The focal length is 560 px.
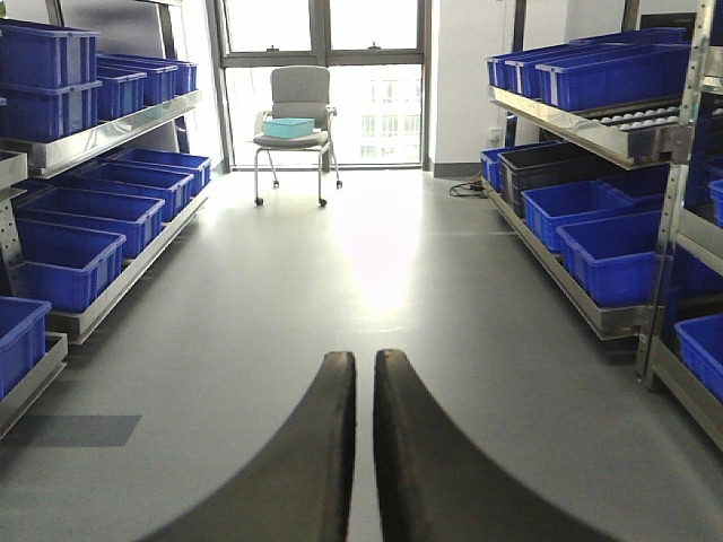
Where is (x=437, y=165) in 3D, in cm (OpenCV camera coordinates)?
(59.8, -67.8, 434.4)

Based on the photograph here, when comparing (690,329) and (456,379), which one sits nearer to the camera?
(690,329)

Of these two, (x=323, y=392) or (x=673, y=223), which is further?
(x=673, y=223)

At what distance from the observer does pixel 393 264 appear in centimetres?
273.2

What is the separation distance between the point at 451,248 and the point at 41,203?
1.90m

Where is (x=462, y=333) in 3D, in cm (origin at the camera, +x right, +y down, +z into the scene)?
(37.9, 30.2, 208.1)

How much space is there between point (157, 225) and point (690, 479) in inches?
85.53

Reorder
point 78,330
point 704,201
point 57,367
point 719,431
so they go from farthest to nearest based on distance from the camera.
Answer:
point 78,330
point 57,367
point 704,201
point 719,431

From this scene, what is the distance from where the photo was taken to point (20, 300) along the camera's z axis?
153.6cm

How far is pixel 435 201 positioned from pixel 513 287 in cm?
138.4

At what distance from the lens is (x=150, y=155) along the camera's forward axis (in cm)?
326.5

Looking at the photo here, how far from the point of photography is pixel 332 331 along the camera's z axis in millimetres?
2133

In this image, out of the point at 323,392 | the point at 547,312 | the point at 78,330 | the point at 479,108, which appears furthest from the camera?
the point at 479,108

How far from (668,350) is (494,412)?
51.8cm

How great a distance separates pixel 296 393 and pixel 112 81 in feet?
4.34

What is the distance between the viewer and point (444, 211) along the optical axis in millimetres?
3496

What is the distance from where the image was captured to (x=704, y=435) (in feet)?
4.99

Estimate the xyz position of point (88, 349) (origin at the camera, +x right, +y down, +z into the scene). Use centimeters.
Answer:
(-97.9, 35.0, 203.4)

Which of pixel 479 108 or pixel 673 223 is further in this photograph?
pixel 479 108

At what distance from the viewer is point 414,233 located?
3.16 meters

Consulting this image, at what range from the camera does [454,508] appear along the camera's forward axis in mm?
64

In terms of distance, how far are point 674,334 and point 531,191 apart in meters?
0.97

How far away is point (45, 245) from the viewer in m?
2.06
